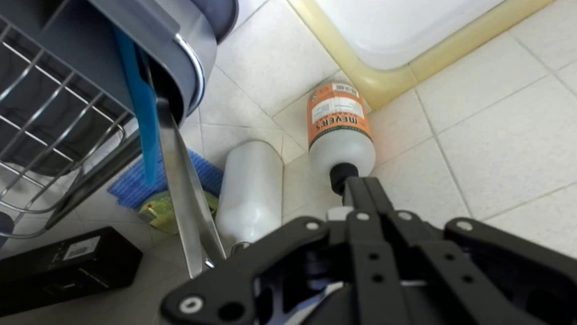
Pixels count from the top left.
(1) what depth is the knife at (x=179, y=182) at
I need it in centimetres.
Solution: 26.5 centimetres
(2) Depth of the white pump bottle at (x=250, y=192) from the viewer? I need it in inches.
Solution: 16.3 inches
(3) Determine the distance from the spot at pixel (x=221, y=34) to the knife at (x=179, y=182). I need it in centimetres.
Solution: 15.5 centimetres
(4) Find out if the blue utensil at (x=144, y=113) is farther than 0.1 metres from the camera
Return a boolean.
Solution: True
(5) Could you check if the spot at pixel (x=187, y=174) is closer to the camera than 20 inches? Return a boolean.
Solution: True
